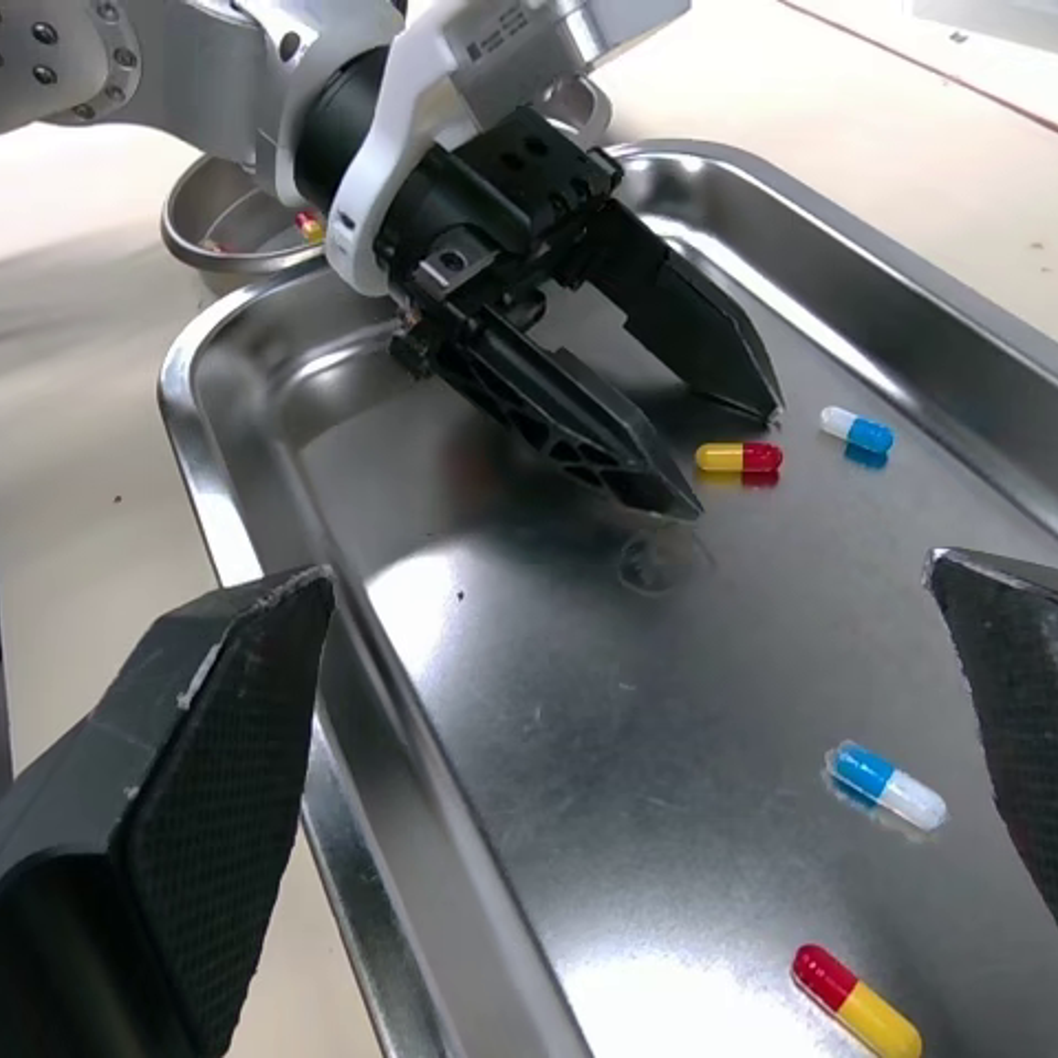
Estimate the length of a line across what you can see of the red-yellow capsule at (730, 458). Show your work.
Actual size ≈ 2.2 cm
Opposite edges: (697, 458), (781, 458)
Size in the image = 781 - 697 = 84 px
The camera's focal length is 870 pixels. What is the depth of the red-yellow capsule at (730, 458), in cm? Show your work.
Depth = focal length × actual size / size in the image = 870 × 2.2 / 84 = 22.8 cm
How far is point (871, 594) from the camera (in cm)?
20.3
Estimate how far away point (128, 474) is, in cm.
26.1
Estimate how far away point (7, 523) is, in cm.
25.3
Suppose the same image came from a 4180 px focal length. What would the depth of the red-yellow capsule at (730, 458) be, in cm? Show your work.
Depth = focal length × actual size / size in the image = 4180 × 2.2 / 84 = 109.5 cm
